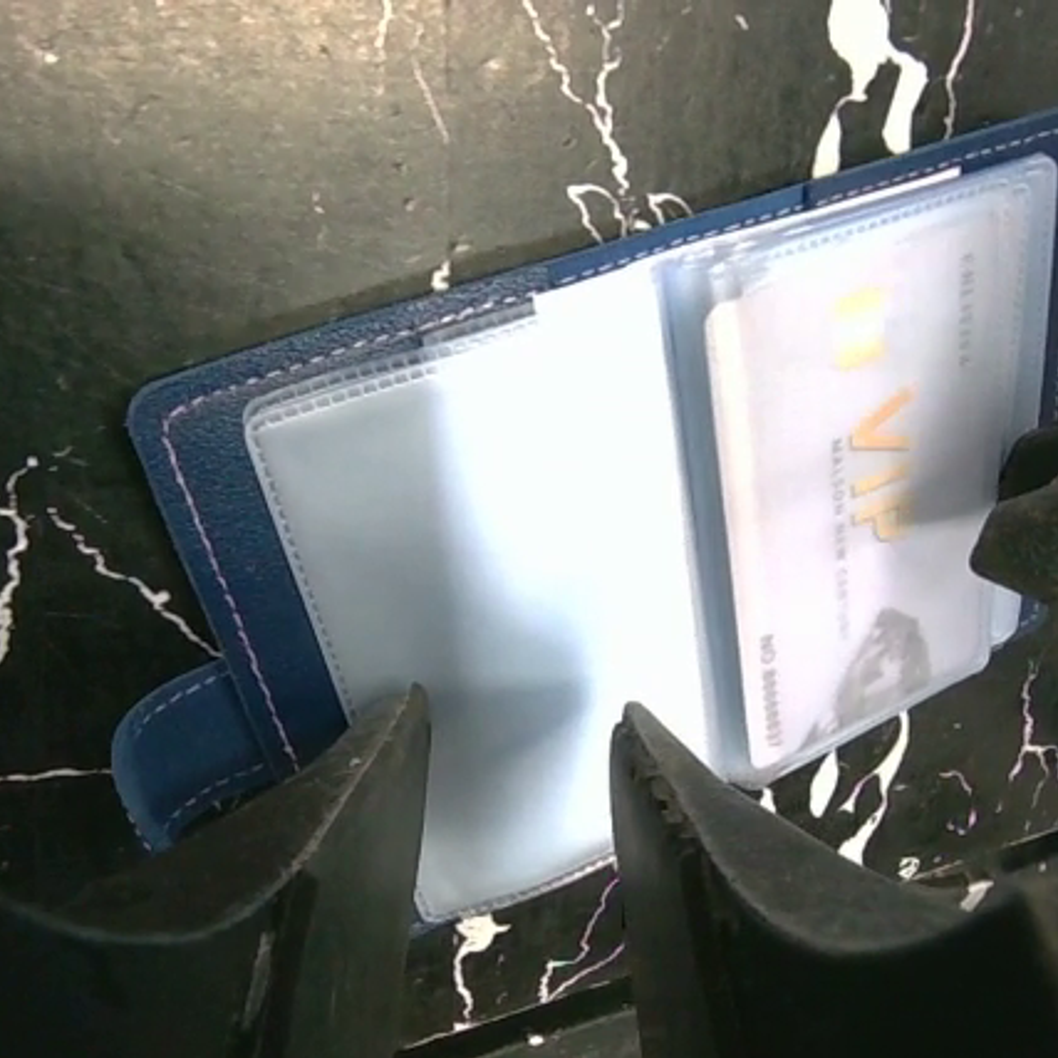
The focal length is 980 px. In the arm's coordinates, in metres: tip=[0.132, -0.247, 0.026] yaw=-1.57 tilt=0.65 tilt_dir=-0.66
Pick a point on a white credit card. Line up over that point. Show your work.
White credit card: at (865, 345)
Spot straight below the gripper: (493, 703)
Error right in the picture ≈ 0.057 m
Error up in the picture ≈ 0.055 m
Picture right, in the arm's axes = (cos(yaw), sin(yaw)) = (cos(-1.57), sin(-1.57)) = (0.001, -1.000)
Picture up, in the arm's axes = (-sin(yaw), cos(yaw)) = (1.000, 0.001)
Move = error right * picture right + error up * picture up = 0.057 * (0.001, -1.000) + 0.055 * (1.000, 0.001) = (0.055, -0.057) m
Target = tip + move = (0.132, -0.247) + (0.055, -0.057) = (0.187, -0.304) m
Length of the move = sqrt(0.055^2 + (-0.057)^2) = 0.079 m
Already lined up (within 0.02 m)? 0.079 >= 0.02, so no
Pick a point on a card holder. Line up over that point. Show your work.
Card holder: at (568, 489)
Spot straight below the gripper: (493, 703)
Error right in the picture ≈ 0.011 m
Error up in the picture ≈ 0.035 m
Picture right, in the arm's axes = (cos(yaw), sin(yaw)) = (cos(-1.57), sin(-1.57)) = (0.001, -1.000)
Picture up, in the arm's axes = (-sin(yaw), cos(yaw)) = (1.000, 0.001)
Move = error right * picture right + error up * picture up = 0.011 * (0.001, -1.000) + 0.035 * (1.000, 0.001) = (0.035, -0.011) m
Target = tip + move = (0.132, -0.247) + (0.035, -0.011) = (0.167, -0.258) m
Length of the move = sqrt(0.035^2 + (-0.011)^2) = 0.037 m
Already lined up (within 0.02 m)? 0.037 >= 0.02, so no
